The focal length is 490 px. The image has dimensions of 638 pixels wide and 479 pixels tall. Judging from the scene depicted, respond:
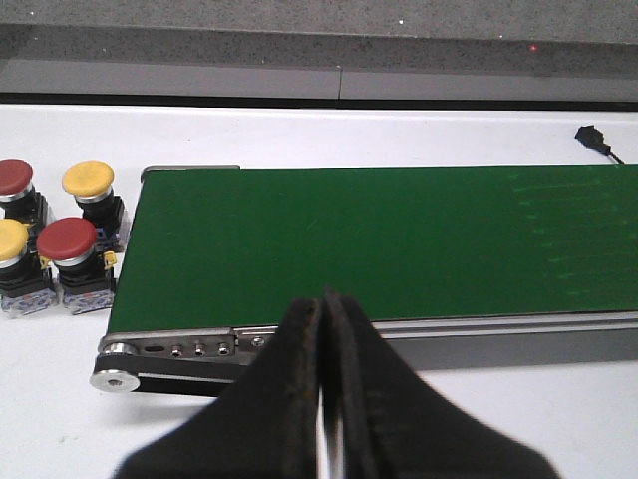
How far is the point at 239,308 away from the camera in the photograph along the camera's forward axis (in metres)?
0.318

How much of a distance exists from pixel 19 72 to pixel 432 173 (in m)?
0.459

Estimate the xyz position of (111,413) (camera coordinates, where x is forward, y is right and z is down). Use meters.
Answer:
(0.336, -0.142, 0.134)

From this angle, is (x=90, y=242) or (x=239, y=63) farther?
(x=239, y=63)

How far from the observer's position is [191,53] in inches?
20.79

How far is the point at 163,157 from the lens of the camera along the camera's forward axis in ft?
1.682

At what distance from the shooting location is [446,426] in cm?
6.7

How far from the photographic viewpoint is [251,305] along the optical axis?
319mm

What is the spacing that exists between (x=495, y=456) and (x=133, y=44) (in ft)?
1.801

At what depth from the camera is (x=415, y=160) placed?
53.4cm

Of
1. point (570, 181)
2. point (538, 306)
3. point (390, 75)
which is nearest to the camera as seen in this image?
point (538, 306)

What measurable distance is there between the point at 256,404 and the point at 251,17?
521 mm

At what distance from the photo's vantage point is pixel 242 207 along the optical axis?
379 mm

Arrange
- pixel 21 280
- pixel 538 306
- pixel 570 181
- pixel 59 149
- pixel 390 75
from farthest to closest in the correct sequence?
pixel 390 75 > pixel 59 149 > pixel 570 181 > pixel 21 280 > pixel 538 306

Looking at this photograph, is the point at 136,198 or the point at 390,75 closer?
the point at 136,198

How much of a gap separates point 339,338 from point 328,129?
0.481 meters

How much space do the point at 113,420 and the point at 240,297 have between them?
12.1 centimetres

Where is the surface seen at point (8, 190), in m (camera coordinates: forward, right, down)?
(0.375, -0.237, -0.021)

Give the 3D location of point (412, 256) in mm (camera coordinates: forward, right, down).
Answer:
(354, 67, 29)

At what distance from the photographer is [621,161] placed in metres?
0.549

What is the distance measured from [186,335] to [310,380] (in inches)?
9.43

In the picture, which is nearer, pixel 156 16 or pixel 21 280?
pixel 21 280

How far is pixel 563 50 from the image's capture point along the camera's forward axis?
0.544m
